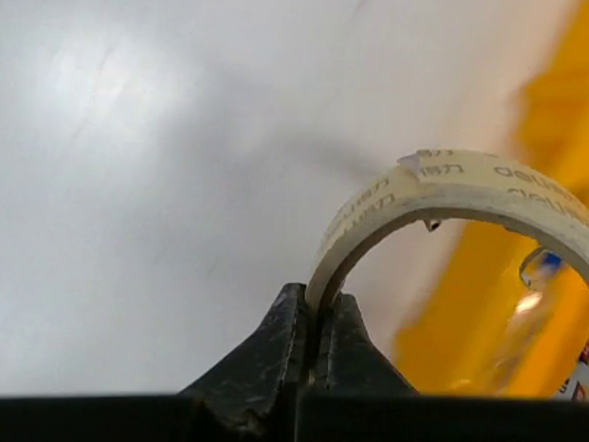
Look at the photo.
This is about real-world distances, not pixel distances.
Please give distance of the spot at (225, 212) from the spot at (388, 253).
9.1cm
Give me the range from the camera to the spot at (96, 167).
28.4cm
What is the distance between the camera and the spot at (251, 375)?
8.8cm
